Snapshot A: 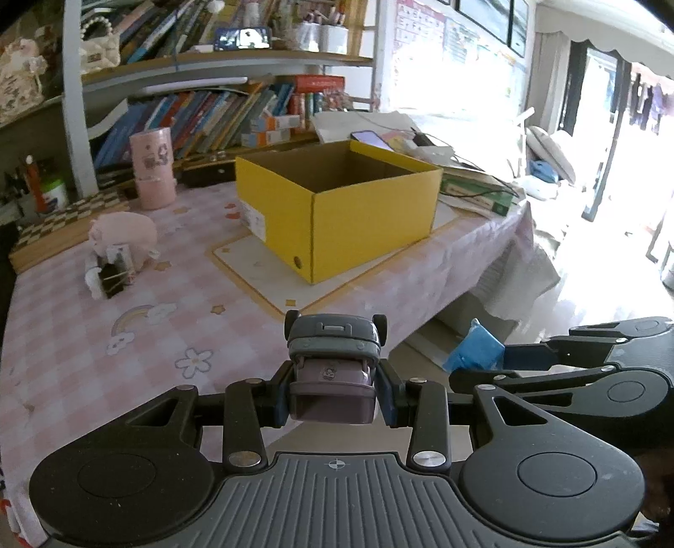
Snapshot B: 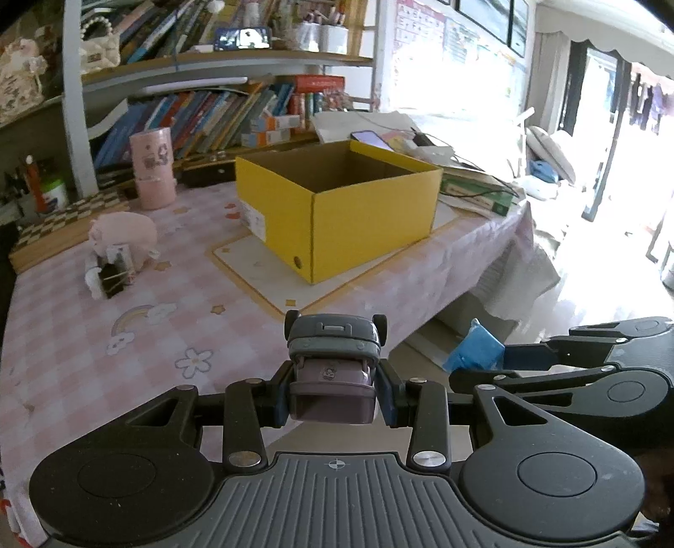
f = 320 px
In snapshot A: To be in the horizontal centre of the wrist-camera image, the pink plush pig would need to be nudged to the right.
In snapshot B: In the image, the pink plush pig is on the left.
